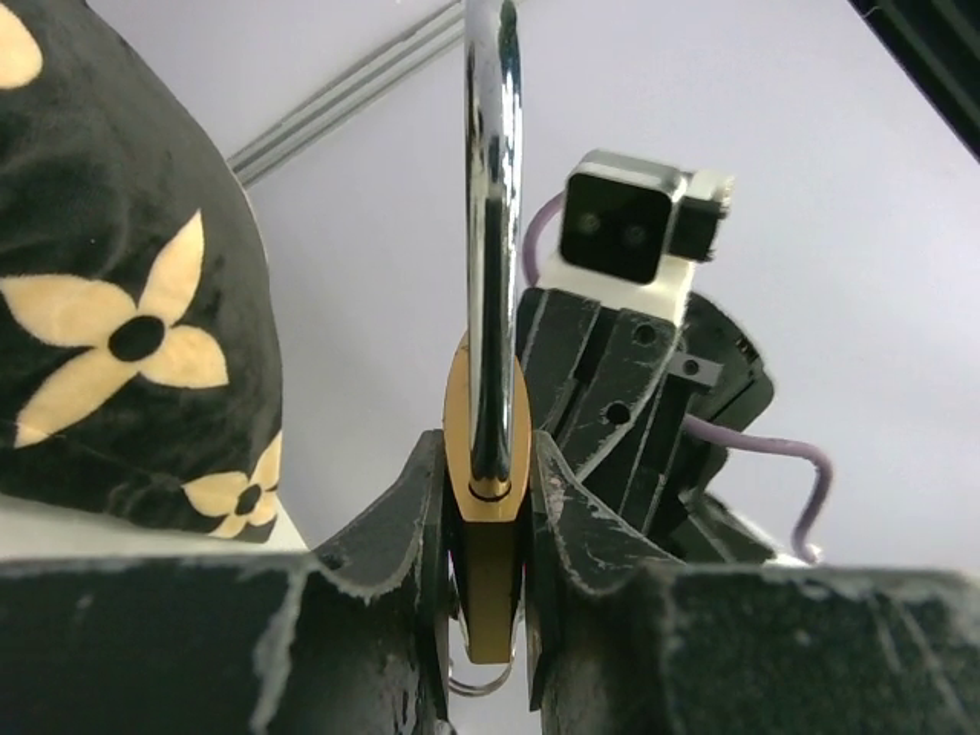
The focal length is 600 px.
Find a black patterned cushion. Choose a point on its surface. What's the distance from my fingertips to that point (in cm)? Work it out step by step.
Where the fingertips would meet: at (489, 444), depth ≈ 14.9 cm
Black patterned cushion: at (141, 374), depth ≈ 37.8 cm
Ahead = object depth - fingertip depth = 37.8 - 14.9 = 22.9 cm
Right of the fingertips ≈ -22.6 cm
Down from the fingertips ≈ -1.4 cm
Total distance = √(ahead² + right² + down²) = √(22.9² + (-22.6)² + (-1.4)²) = 32.2 cm
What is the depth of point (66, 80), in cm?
29.9
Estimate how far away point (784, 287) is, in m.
0.688
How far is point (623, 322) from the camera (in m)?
0.208
